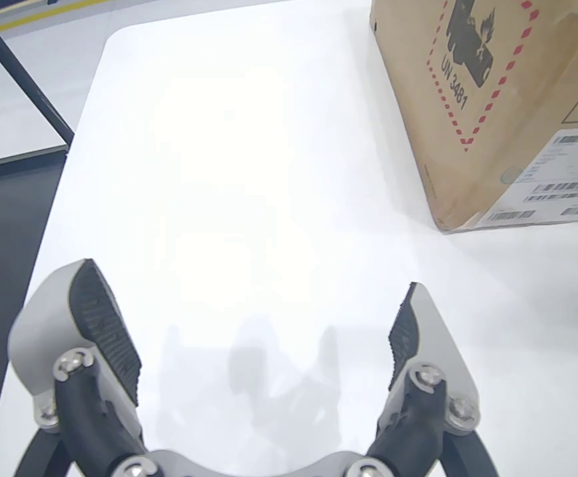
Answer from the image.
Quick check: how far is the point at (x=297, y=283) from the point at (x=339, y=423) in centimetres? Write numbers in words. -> ten centimetres
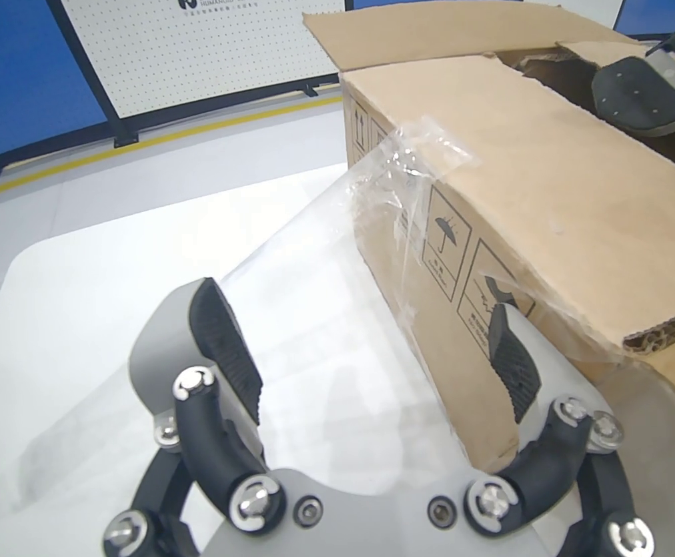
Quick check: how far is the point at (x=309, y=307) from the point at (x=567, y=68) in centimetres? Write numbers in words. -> thirty-one centimetres
